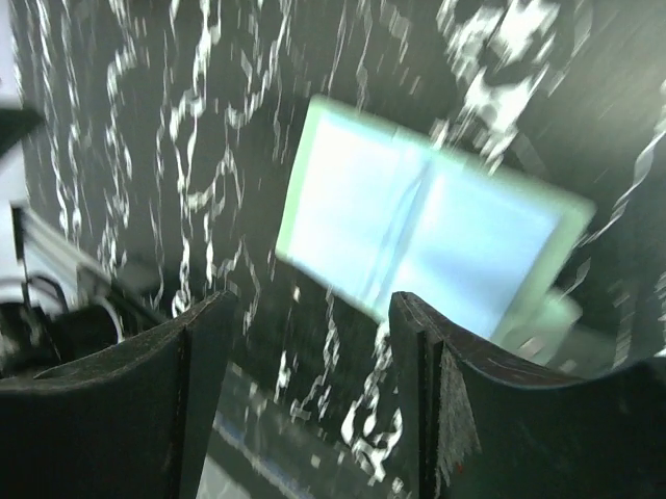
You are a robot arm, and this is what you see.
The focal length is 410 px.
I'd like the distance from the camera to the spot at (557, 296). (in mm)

approx. 186 millimeters

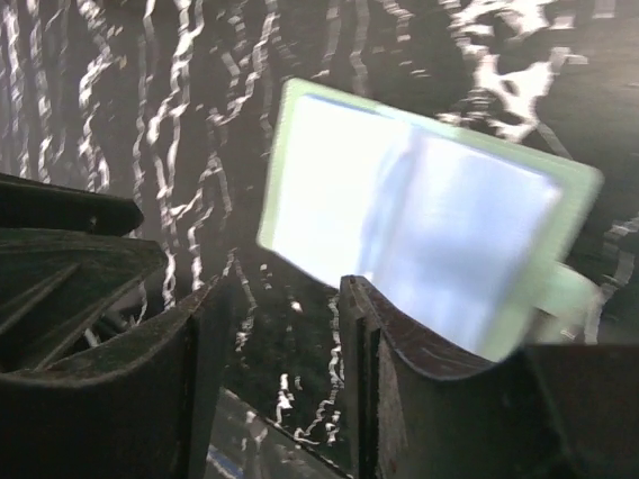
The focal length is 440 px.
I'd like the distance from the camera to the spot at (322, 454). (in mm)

approx. 292 millimeters

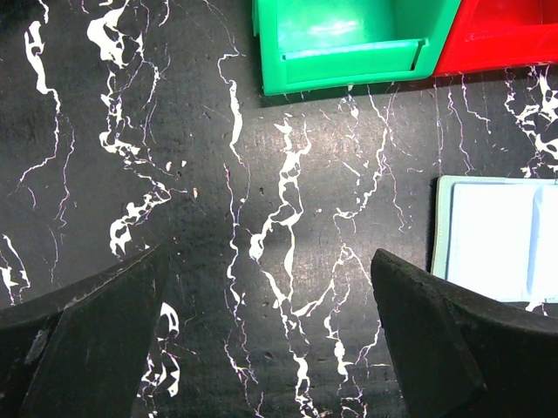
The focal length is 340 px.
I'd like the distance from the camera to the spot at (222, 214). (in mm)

approx. 267 millimeters

